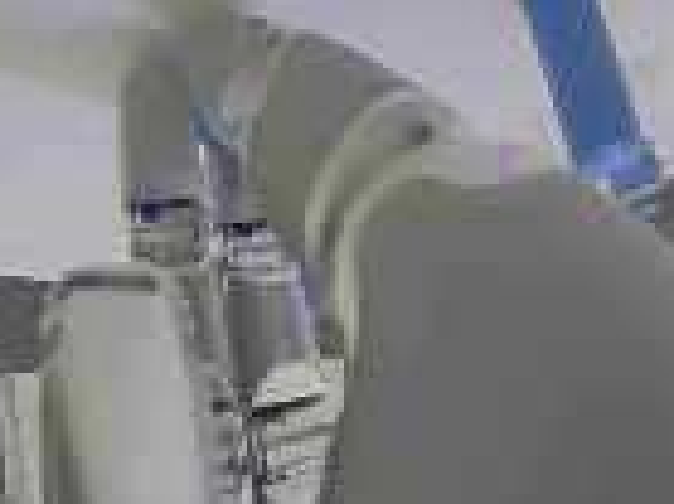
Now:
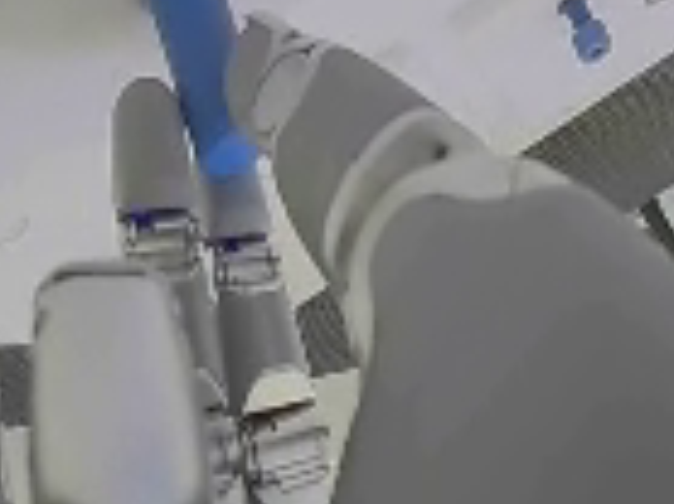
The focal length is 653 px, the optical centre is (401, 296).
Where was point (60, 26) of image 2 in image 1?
out of view
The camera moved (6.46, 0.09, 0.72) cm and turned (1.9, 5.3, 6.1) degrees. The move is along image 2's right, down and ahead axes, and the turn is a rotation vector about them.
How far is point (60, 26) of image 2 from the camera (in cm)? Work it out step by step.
In image 1: out of view, so can't triangulate
Depth by eye ≈ 14.0 cm
